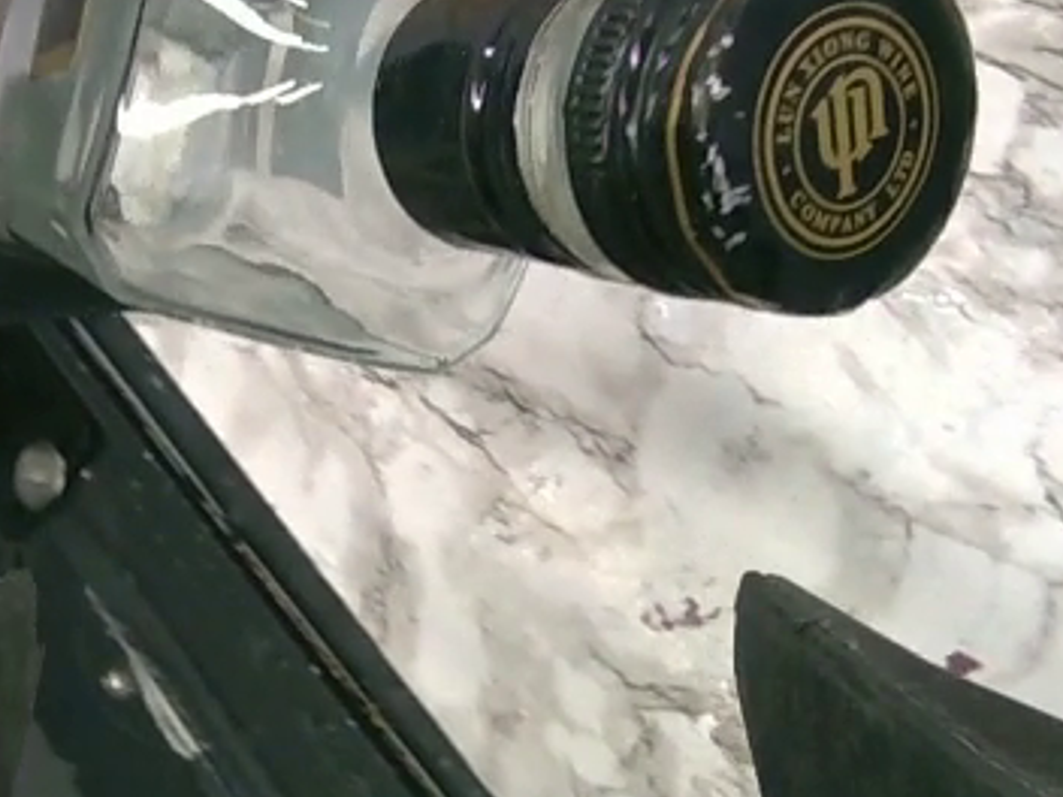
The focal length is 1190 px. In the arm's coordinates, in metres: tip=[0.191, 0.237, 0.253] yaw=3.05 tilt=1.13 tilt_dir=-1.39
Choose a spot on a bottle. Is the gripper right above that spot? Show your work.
Bottle: pixel (303, 104)
Spot straight below the gripper: (815, 640)
Offset right in the image ≈ -0.002 m
Offset up in the image ≈ 0.062 m
Image right, in the arm's axes = (cos(yaw), sin(yaw)) = (cos(3.05), sin(3.05)) = (-0.996, 0.091)
Image up, in the arm's axes = (-sin(yaw), cos(yaw)) = (-0.091, -0.996)
Move = offset right * image right + offset up * image up = -0.002 * (-0.996, 0.091) + 0.062 * (-0.091, -0.996) = (-0.004, -0.062) m
Target = tip + move = (0.191, 0.237) + (-0.004, -0.062) = (0.187, 0.175) m
Length of the move = sqrt((-0.004)^2 + (-0.062)^2) = 0.062 m
Lined up (within 0.02 m)? 0.062 >= 0.02, so no
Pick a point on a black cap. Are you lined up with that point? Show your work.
Black cap: pixel (771, 92)
Spot straight below the gripper: (815, 640)
Offset right in the image ≈ 0.064 m, ignoring height (the point only appears left of the landing spot because of the viewpoint)
Offset up in the image ≈ 0.030 m
Image right, in the arm's axes = (cos(yaw), sin(yaw)) = (cos(3.05), sin(3.05)) = (-0.996, 0.091)
Image up, in the arm's axes = (-sin(yaw), cos(yaw)) = (-0.091, -0.996)
Move = offset right * image right + offset up * image up = 0.064 * (-0.996, 0.091) + 0.030 * (-0.091, -0.996) = (-0.066, -0.024) m
Target = tip + move = (0.191, 0.237) + (-0.066, -0.024) = (0.125, 0.213) m
Length of the move = sqrt((-0.066)^2 + (-0.024)^2) = 0.070 m
Lined up (within 0.02 m)? 0.070 >= 0.02, so no
